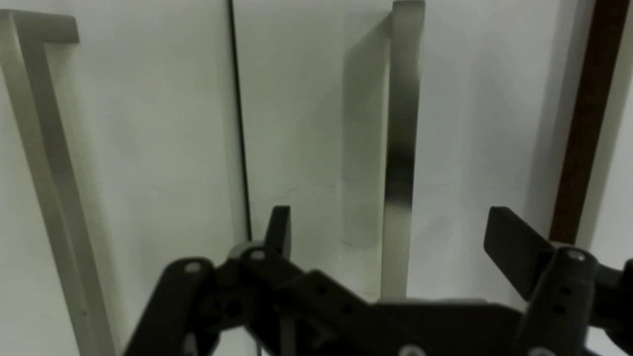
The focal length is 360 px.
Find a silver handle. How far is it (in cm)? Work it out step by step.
Location: (398, 115)
Edges: (386, 147), (415, 149)
Apparent size = sqrt((415 - 386)^2 + (149 - 147)^2) = 29 px
True size ≈ 1.2 cm
Depth = focal length * true size / apparent size = 360 * 1.2 / 29 = 14.9 cm
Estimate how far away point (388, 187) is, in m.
0.16
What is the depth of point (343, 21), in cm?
16.6
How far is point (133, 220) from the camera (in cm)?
21.4
